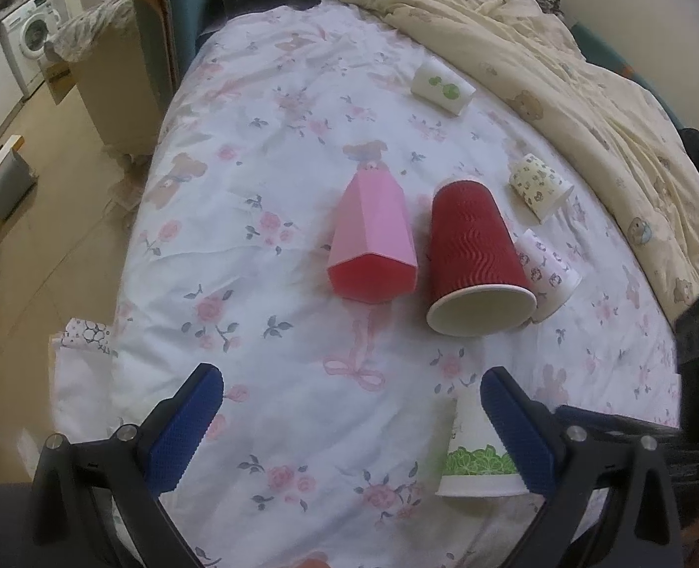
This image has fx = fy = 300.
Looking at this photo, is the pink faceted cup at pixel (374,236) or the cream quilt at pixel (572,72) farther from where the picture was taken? The cream quilt, by depth.
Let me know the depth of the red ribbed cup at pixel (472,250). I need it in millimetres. Roughly 202 millimetres from the viewpoint.
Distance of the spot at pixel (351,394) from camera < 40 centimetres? yes
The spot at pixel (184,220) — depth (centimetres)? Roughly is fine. Its depth is about 22 centimetres.
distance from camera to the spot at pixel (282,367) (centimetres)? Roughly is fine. It's roughly 20 centimetres from the lens.
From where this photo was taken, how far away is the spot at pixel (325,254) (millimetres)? About 251 millimetres from the camera.
